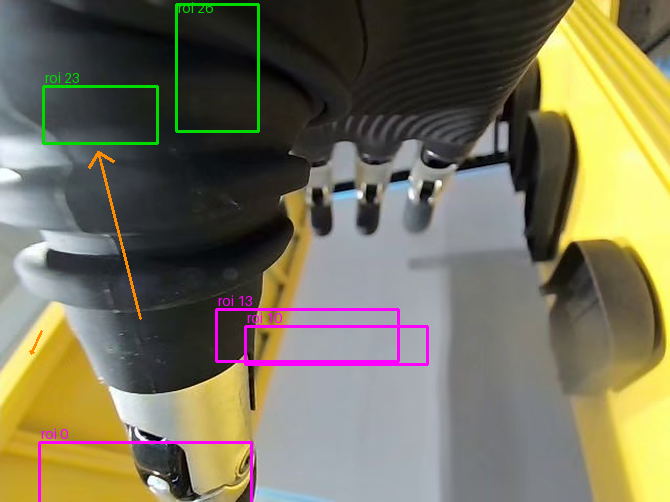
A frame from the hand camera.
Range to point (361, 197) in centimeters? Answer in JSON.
{"estimate_cm": 17.0}
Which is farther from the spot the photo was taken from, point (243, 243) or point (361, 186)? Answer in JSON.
{"estimate": "point (361, 186)"}
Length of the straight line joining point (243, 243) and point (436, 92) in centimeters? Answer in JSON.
{"estimate_cm": 5.3}
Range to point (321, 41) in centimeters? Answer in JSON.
{"estimate_cm": 5.1}
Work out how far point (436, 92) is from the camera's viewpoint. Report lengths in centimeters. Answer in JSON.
{"estimate_cm": 6.9}
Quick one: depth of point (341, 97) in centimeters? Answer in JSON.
{"estimate_cm": 6.2}
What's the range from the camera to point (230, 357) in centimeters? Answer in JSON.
{"estimate_cm": 7.1}
